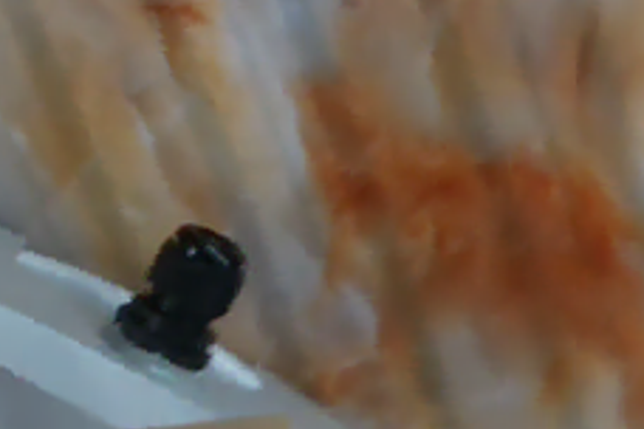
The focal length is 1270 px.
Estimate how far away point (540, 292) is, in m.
0.421
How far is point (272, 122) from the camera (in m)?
0.408
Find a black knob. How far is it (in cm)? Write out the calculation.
Location: (182, 289)
Edges: (154, 353), (210, 230)
Size in pixels = √((210 - 154)² + (353 - 230)²) = 135 px
Physical size ≈ 3.6 cm
Distance = focal length · physical size / size in pixels = 1270 · 3.6 / 135 = 33.9 cm
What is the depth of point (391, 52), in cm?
40.2
